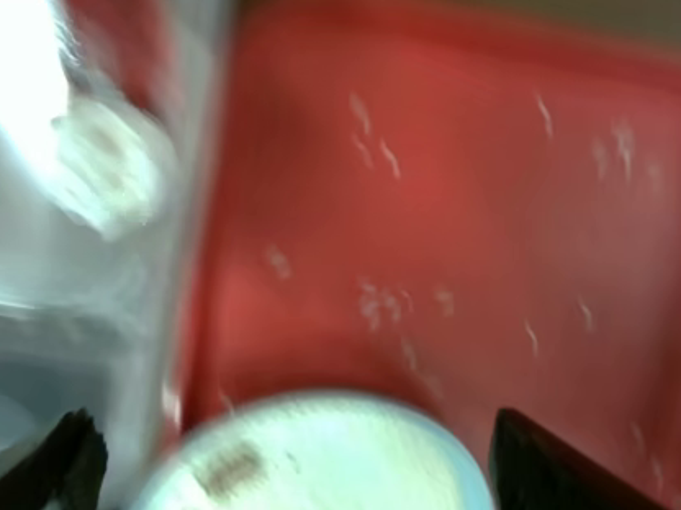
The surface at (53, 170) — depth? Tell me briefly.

Approximately 8.6 inches.

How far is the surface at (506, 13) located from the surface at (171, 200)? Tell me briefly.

Around 6.6 inches.

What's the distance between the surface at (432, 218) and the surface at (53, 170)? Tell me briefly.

Around 6.7 inches, point to point.

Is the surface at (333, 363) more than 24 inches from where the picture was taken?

no

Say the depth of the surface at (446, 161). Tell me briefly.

It's about 9.6 inches away.

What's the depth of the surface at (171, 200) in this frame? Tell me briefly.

Close to 9.0 inches.

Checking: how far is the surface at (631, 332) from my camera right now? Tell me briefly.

Depth: 11.1 inches.

